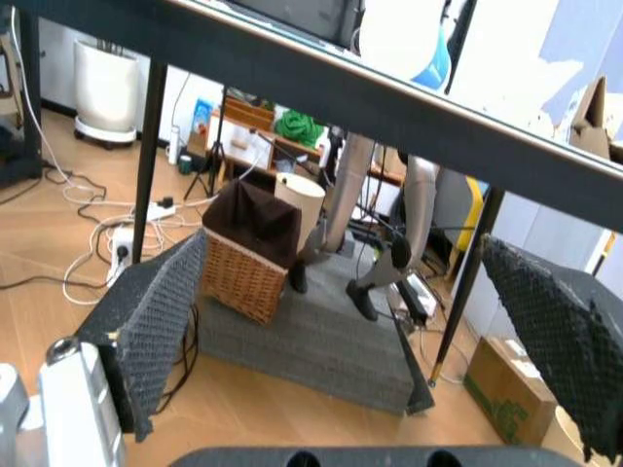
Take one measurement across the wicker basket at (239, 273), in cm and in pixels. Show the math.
Real span ≈ 18.4 cm
Edge pixels: (224, 302), (251, 251)
Span in the image = sqrt((251 - 224)^2 + (302 - 251)^2) = 58 px
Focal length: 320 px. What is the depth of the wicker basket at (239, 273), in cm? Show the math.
Distance from the camera = focal length * real span / span in the image = 320 * 18.4 / 58 = 101.5 cm
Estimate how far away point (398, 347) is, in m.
1.254
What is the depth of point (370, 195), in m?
2.595
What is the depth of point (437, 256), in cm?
247.7
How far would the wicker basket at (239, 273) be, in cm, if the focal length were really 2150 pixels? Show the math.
Distance from the camera = focal length * real span / span in the image = 2150 * 18.4 / 58 = 682.1 cm
